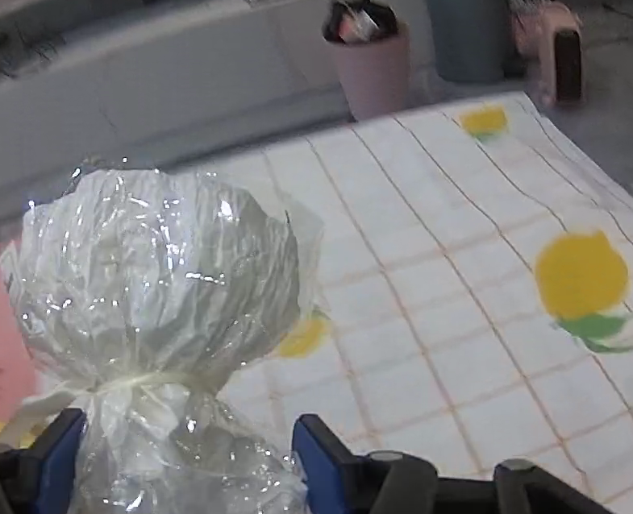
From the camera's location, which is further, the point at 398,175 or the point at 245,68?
the point at 245,68

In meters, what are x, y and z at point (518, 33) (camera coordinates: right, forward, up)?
(0.621, 1.640, 0.653)

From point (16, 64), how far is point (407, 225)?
1.647m

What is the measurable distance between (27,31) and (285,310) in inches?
75.86

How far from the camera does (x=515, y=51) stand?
165.3 cm

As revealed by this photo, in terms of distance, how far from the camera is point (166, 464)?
4.20 inches

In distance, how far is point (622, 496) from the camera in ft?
0.872

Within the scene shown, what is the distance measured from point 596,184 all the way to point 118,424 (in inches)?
19.15

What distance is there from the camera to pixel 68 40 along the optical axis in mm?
1724

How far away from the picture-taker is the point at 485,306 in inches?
15.35

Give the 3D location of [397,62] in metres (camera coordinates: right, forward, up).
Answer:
(0.210, 1.420, 0.471)

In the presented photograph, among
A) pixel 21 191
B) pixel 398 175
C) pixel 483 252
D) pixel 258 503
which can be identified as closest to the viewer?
pixel 258 503

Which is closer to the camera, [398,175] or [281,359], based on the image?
[281,359]

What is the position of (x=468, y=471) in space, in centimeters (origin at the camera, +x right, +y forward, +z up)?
(8.3, 29.5, -10.9)

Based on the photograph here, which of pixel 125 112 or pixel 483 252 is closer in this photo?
pixel 483 252

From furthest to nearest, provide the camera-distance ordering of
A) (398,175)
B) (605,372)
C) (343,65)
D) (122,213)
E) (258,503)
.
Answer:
(343,65) → (398,175) → (605,372) → (122,213) → (258,503)

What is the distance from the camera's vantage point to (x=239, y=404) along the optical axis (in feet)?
1.170

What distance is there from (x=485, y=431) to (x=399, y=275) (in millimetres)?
145

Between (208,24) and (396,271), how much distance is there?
4.488ft

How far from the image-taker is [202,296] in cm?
12.5

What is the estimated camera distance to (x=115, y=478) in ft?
0.344

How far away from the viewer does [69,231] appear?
0.418ft

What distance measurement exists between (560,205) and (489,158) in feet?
0.315
